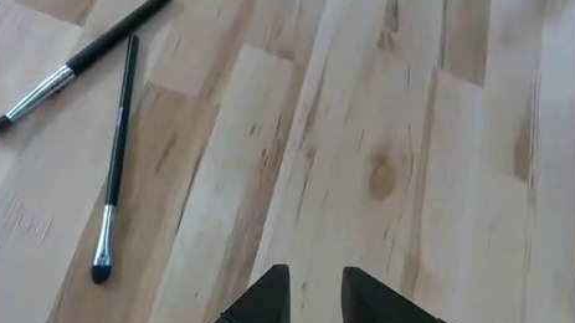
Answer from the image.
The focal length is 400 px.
1. If the gripper closed right now aiming at the silver ferrule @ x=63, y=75, on which side of the silver ferrule, from the camera's view, would the gripper close, left or right?
right
2. With the gripper at the image centre, which of its sides is more likely to bump the thin dark handle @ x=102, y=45, right or left?
left
3. Splitting the image down the middle, would the left piece hold more or less of the thin dark handle than the right piece?
more
4. Suppose you trimmed away the left half of the picture. Would most of the silver ferrule remain?
no
